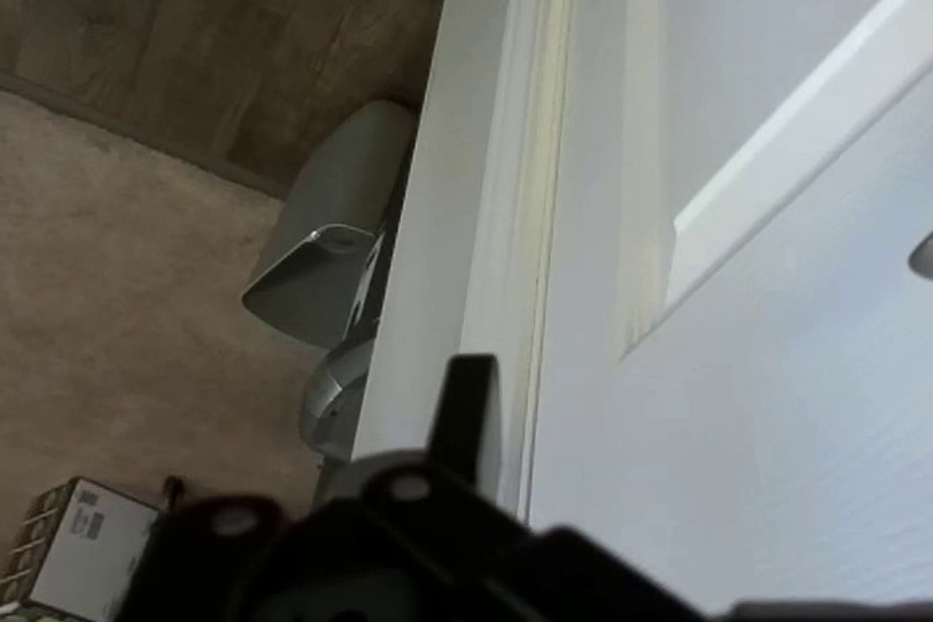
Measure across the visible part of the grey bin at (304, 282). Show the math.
True span: about 34.4 cm
Opposite edges: (286, 333), (372, 102)
Span in pixels = sqrt((372 - 286)^2 + (333 - 102)^2) = 246 px
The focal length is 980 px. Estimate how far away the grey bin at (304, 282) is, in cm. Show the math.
Distance = focal length * true span / span in pixels = 980 * 34.4 / 246 = 137.0 cm
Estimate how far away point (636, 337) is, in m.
0.406
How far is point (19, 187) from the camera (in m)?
1.585
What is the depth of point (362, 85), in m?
1.394
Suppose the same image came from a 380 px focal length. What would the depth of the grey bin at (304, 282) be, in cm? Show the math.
Distance = focal length * true span / span in pixels = 380 * 34.4 / 246 = 53.1 cm
